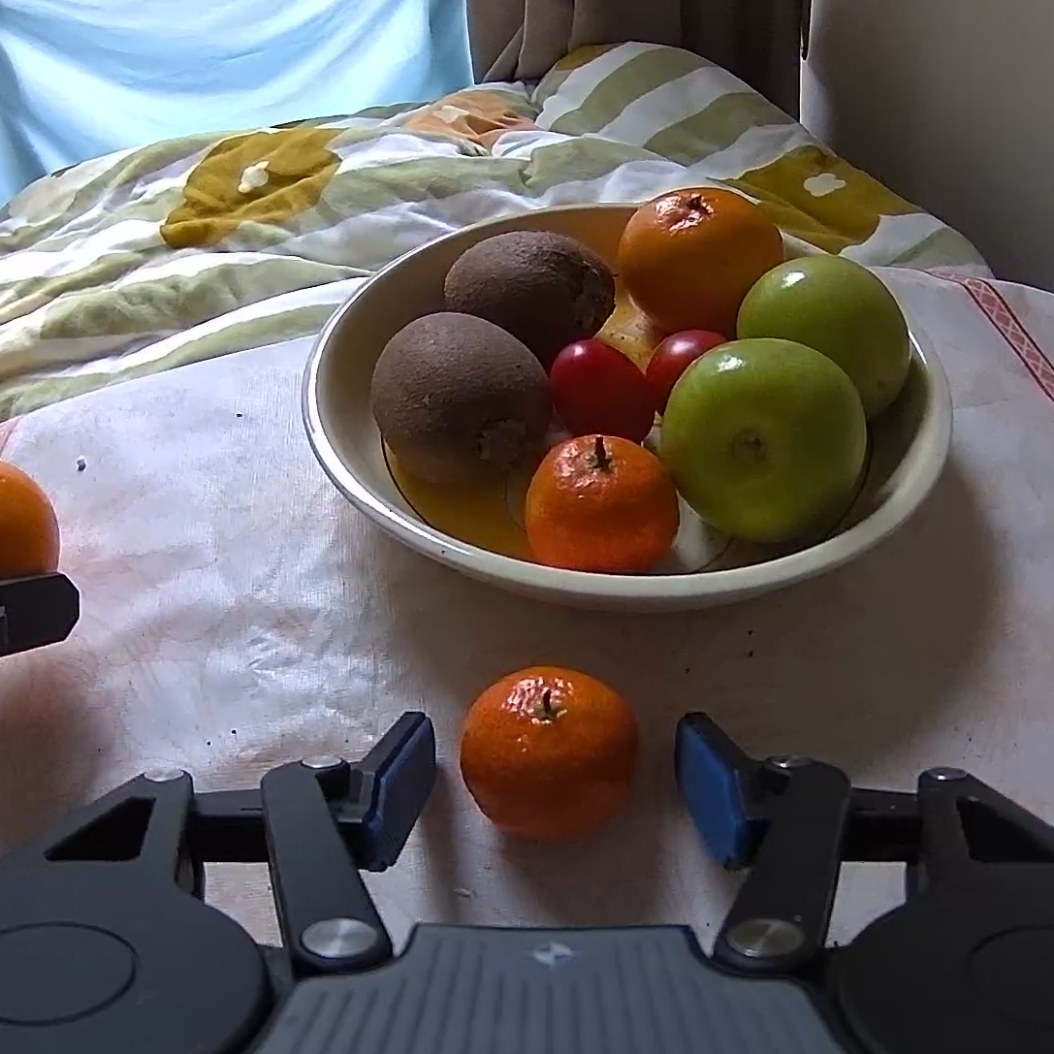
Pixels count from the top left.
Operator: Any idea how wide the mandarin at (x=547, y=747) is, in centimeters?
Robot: Close to 3.3 cm.
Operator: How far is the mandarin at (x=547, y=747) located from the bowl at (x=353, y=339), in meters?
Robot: About 0.157 m apart.
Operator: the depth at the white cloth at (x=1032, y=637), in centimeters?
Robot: Depth: 17.1 cm.
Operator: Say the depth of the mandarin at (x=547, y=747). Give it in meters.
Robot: The camera is 0.124 m from the mandarin at (x=547, y=747).
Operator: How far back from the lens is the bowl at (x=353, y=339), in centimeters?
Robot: The bowl at (x=353, y=339) sits about 22.3 cm away.
